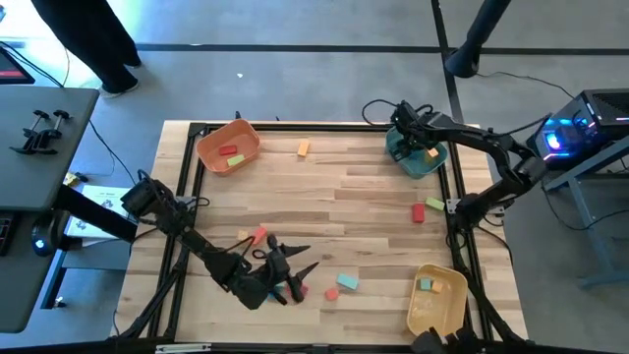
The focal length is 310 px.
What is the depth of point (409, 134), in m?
0.957
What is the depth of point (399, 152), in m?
1.004
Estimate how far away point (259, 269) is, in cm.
76.5
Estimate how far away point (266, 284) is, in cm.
75.1
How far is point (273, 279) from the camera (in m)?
0.743
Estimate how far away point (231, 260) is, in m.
0.740
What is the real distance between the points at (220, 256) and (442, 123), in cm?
64.1
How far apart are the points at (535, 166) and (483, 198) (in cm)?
18.0
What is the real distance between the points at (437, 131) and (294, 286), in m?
0.533
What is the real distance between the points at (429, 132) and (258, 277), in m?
0.572
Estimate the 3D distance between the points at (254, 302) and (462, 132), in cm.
62.6
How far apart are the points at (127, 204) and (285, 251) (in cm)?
37.5
